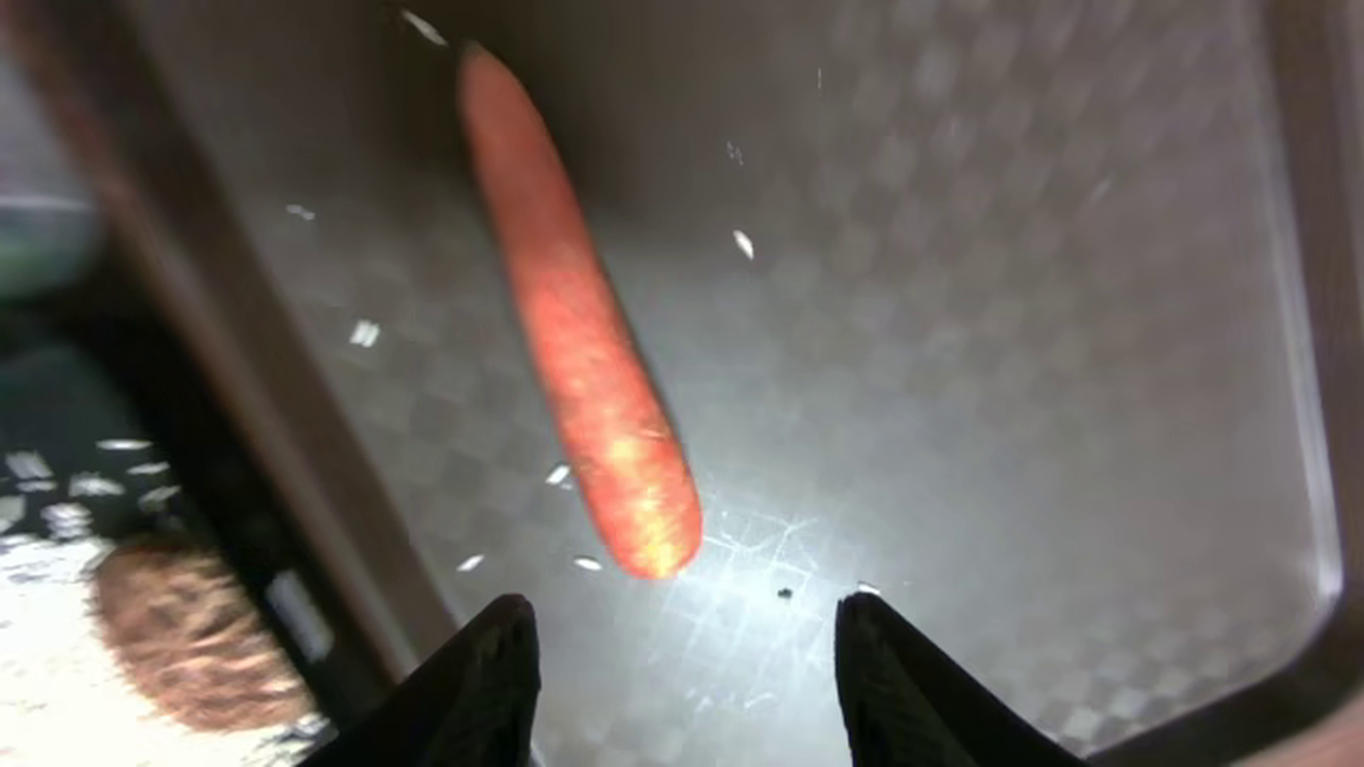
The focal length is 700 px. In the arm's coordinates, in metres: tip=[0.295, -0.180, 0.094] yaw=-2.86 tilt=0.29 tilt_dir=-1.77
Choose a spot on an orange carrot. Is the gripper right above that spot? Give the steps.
Orange carrot: at (627, 461)
Spot straight below the gripper: (642, 462)
Offset right in the picture ≈ -0.004 m
Offset up in the picture ≈ 0.000 m
Picture right, in the arm's axes = (cos(yaw), sin(yaw)) = (cos(-2.86), sin(-2.86)) = (-0.961, -0.278)
Picture up, in the arm's axes = (-sin(yaw), cos(yaw)) = (0.278, -0.961)
Move = offset right × picture right + offset up × picture up = -0.004 × (-0.961, -0.278) + 0.000 × (0.278, -0.961) = (0.004, 0.001) m
New position = tip + move = (0.295, -0.180) + (0.004, 0.001) = (0.299, -0.179) m
Length of the move = √(0.004² + 0.001²) = 0.004 m
Lined up (within 0.02 m)? 0.004 < 0.02, so yes
